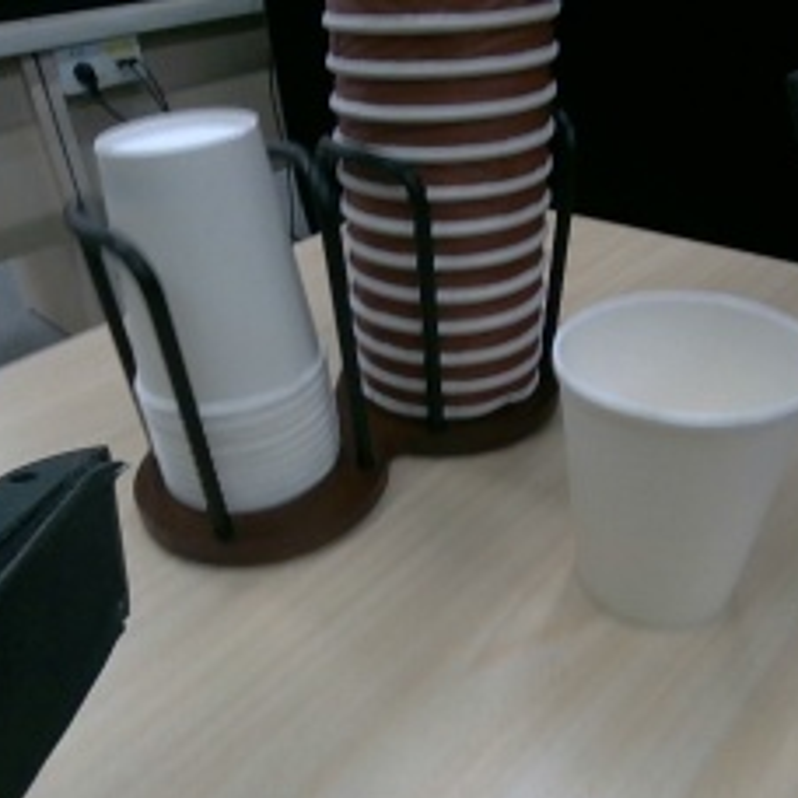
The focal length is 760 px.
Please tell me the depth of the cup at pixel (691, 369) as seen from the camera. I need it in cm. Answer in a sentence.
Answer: The cup at pixel (691, 369) is at a depth of 24.9 centimetres.
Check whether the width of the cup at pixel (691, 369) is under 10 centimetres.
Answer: Yes
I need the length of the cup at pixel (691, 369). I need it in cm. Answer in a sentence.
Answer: Taking its longest dimension, the cup at pixel (691, 369) measures about 10.7 centimetres.
